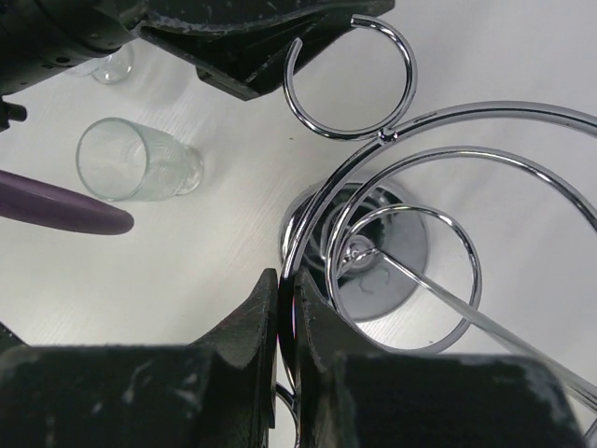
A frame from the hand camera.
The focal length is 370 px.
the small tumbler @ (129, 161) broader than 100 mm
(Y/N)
N
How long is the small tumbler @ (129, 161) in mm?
Around 120 mm
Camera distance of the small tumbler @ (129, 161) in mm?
Around 340 mm
